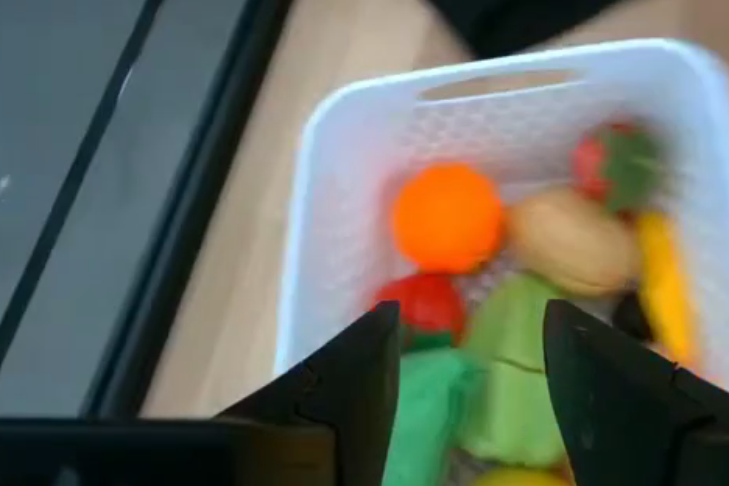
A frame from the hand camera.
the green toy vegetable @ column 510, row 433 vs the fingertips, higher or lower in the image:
Lower
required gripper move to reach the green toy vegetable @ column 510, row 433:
Right: 2 centimetres / down: 7 centimetres / forward: 4 centimetres
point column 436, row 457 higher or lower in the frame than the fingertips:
Lower
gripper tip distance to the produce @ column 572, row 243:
10 centimetres
